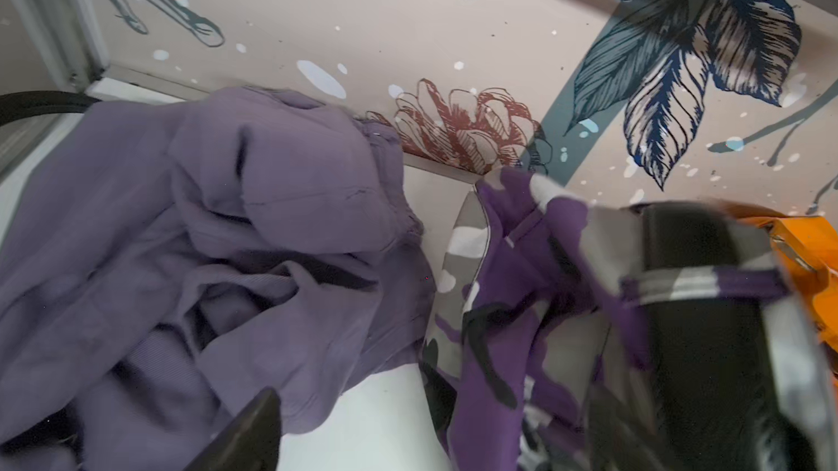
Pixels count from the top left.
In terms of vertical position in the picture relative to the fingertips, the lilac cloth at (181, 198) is further up.
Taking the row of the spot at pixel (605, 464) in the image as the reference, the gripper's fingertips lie above it.
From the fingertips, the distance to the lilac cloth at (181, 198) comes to 301mm.
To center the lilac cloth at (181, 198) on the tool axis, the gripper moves 205mm to the left and 58mm down.
